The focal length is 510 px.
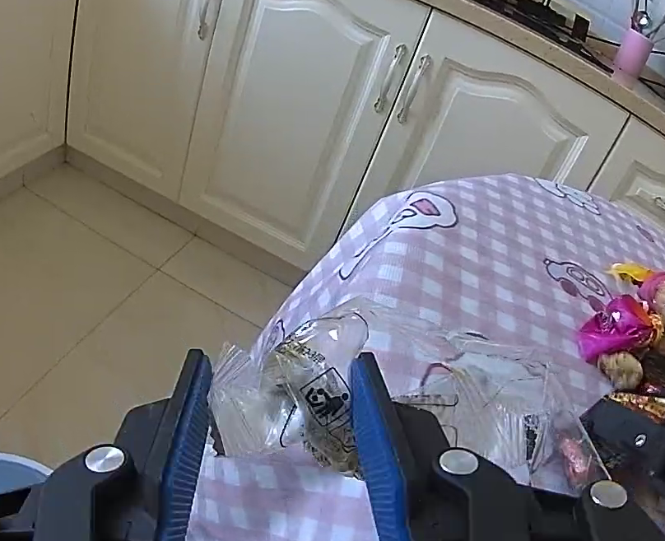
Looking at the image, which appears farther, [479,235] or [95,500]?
[479,235]

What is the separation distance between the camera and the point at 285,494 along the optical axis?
20.6 centimetres

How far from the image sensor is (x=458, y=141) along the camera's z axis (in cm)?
93.0

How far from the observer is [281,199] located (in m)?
1.144

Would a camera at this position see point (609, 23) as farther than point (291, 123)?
Yes

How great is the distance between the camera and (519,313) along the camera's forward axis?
0.286 meters

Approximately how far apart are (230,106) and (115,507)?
3.533 feet

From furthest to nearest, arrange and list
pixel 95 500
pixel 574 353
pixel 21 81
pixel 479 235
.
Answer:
1. pixel 21 81
2. pixel 479 235
3. pixel 574 353
4. pixel 95 500

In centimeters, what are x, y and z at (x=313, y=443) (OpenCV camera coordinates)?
(-0.4, 4.6, 13.0)

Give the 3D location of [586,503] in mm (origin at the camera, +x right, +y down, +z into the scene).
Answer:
(41, 37, 68)

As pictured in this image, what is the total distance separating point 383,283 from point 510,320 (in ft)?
0.260

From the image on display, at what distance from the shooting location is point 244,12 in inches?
36.17

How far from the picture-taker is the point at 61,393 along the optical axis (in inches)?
33.68

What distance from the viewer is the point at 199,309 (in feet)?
3.743

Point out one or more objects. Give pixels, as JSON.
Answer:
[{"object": "crumpled clear plastic wrapper", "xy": [296, 395]}]

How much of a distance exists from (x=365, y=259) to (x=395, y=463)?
214 millimetres

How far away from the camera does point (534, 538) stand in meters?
0.067

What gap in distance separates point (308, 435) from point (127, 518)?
67 millimetres
